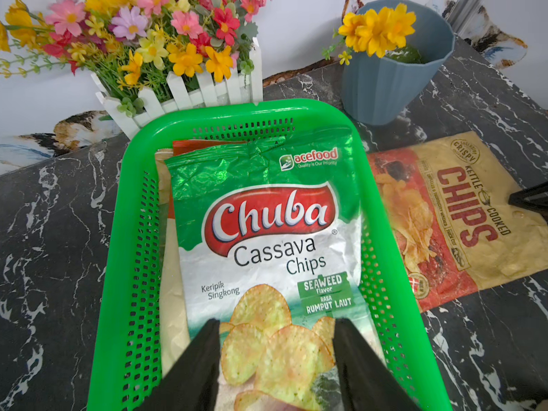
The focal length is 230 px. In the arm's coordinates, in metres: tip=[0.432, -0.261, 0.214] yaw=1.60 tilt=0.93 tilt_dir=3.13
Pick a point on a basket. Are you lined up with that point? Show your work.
Basket: pixel (125, 374)
Going straight down, the gripper lands at: (274, 325)
Gap right in the picture ≈ -0.120 m
Gap up in the picture ≈ -0.033 m
Picture right, in the arm's axes = (cos(yaw), sin(yaw)) = (cos(1.60), sin(1.60)) = (-0.029, 1.000)
Picture up, in the arm's axes = (-sin(yaw), cos(yaw)) = (-1.000, -0.029)
Move = gap right × picture right + gap up × picture up = -0.120 × (-0.029, 1.000) + (-0.033) × (-1.000, -0.029) = (0.036, -0.119) m
New position = tip + move = (0.432, -0.261) + (0.036, -0.119) = (0.468, -0.380) m
Distance to move = √(0.036² + (-0.119)²) = 0.124 m
Lined up (within 0.02 m)? 0.124 ≥ 0.02, so no
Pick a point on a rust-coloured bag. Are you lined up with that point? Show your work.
Rust-coloured bag: pixel (473, 243)
Going straight down, the gripper lands at: (274, 325)
Gap right in the picture ≈ 0.276 m
Gap up in the picture ≈ 0.092 m
Picture right, in the arm's axes = (cos(yaw), sin(yaw)) = (cos(1.60), sin(1.60)) = (-0.029, 1.000)
Picture up, in the arm's axes = (-sin(yaw), cos(yaw)) = (-1.000, -0.029)
Move = gap right × picture right + gap up × picture up = 0.276 × (-0.029, 1.000) + 0.092 × (-1.000, -0.029) = (-0.100, 0.273) m
New position = tip + move = (0.432, -0.261) + (-0.100, 0.273) = (0.332, 0.012) m
Distance to move = √((-0.100)² + 0.273²) = 0.291 m
Lined up (within 0.02 m)? 0.291 ≥ 0.02, so no
